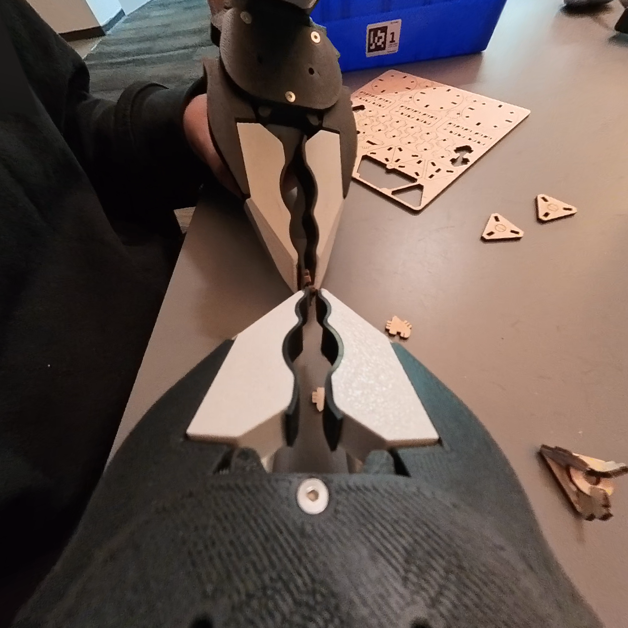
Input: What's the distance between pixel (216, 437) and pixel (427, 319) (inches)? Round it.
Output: roughly 6 inches
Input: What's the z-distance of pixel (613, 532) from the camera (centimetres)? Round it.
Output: roughly 12 centimetres
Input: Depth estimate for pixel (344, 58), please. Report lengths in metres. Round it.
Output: roughly 0.34 metres
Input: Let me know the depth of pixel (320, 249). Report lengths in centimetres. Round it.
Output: roughly 17 centimetres
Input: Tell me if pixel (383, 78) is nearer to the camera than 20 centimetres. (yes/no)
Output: no
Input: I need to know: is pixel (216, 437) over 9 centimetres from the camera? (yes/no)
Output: no
